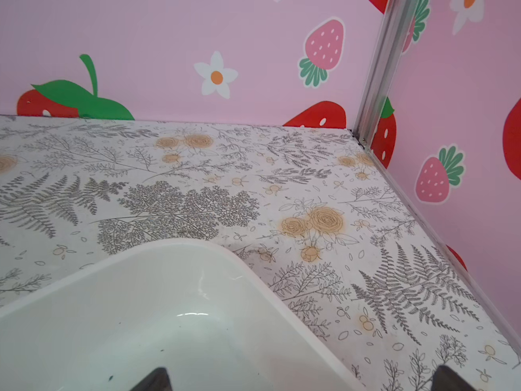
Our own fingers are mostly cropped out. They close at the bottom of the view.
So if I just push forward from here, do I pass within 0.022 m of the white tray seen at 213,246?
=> no
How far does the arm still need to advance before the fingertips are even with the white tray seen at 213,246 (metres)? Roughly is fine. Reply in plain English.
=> 0.09 m.
